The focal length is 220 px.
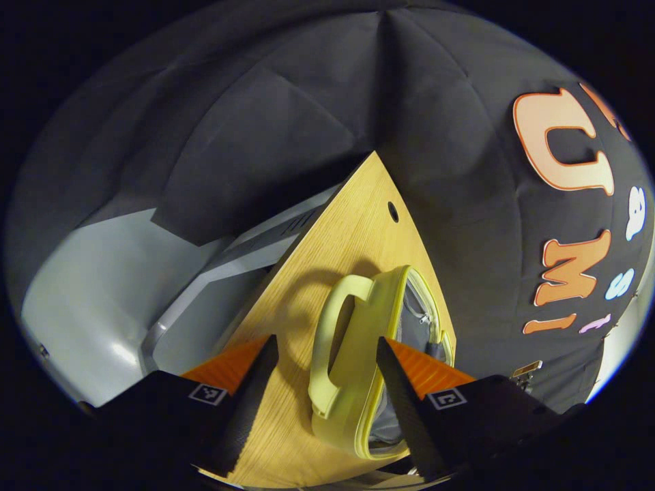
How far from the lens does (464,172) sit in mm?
446

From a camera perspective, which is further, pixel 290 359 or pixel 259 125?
pixel 259 125

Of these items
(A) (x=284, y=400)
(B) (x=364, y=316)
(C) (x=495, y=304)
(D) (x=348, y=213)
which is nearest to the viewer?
(A) (x=284, y=400)

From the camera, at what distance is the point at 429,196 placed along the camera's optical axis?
552 millimetres

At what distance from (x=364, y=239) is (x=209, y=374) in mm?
288

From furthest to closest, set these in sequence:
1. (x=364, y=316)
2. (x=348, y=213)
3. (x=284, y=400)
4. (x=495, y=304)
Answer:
1. (x=495, y=304)
2. (x=348, y=213)
3. (x=364, y=316)
4. (x=284, y=400)

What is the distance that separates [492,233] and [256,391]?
2.262 ft

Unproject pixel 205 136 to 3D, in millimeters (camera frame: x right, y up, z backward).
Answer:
(-325, 332, -447)

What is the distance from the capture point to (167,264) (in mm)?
714

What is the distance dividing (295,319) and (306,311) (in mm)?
17

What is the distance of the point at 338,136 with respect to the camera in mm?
511

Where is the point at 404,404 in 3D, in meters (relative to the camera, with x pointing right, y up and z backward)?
(0.036, -0.084, -0.071)

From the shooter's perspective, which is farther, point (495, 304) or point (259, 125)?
point (495, 304)

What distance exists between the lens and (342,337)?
205mm

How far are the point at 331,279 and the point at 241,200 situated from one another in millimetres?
562

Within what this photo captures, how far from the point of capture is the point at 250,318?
0.473 feet

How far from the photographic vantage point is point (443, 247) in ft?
2.09

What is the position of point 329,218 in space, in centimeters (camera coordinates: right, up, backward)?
(0.3, 3.8, -26.9)

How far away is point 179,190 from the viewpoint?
58.8 centimetres

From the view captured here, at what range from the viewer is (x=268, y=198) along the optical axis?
0.68 m

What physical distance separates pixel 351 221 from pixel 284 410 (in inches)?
10.92

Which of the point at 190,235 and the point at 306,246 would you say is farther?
the point at 190,235

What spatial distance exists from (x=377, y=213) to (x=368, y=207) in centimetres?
3.7
